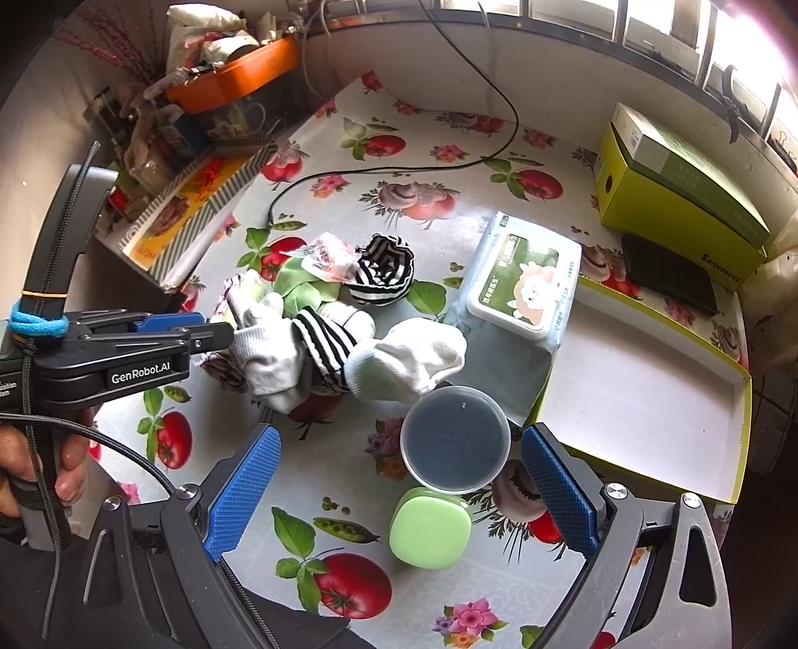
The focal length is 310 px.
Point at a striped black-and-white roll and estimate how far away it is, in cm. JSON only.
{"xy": [383, 278], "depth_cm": 27.5}
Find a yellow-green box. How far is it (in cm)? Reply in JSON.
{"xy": [633, 203], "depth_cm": 26.0}
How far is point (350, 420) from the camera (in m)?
0.26
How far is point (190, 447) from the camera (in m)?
0.26
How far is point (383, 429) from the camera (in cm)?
24.9
